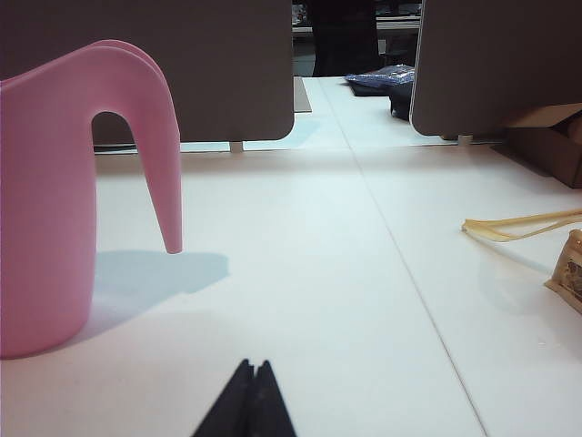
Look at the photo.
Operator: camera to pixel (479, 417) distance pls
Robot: 10.6 in
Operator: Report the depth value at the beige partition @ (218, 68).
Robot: 26.5 in
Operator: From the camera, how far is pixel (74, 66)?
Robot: 9.7 in
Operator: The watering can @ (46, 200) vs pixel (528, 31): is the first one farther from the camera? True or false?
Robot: False
